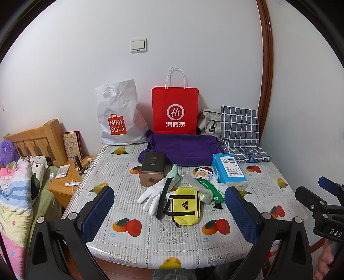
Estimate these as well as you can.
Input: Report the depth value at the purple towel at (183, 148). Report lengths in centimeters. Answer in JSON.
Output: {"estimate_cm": 63.9}
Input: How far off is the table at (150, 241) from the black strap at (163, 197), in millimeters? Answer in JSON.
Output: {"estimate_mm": 133}
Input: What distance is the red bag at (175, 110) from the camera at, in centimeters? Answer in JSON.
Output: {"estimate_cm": 63.1}
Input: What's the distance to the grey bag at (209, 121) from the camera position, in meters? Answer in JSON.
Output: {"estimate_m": 0.678}
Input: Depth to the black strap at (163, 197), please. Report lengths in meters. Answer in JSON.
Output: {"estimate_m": 0.361}
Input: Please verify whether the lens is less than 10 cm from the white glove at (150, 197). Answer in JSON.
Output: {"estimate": false}
